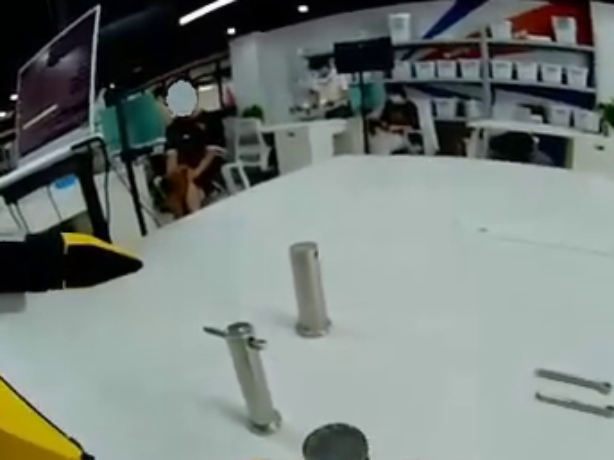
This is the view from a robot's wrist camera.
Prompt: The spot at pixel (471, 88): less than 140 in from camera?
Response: No

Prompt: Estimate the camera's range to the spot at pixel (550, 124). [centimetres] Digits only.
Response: 425.9

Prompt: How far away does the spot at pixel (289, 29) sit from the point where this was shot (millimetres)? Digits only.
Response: 5660

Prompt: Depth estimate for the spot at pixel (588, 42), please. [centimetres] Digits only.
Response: 364.3

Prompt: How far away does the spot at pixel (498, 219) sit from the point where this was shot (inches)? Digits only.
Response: 17.9

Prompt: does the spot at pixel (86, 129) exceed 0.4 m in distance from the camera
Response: Yes

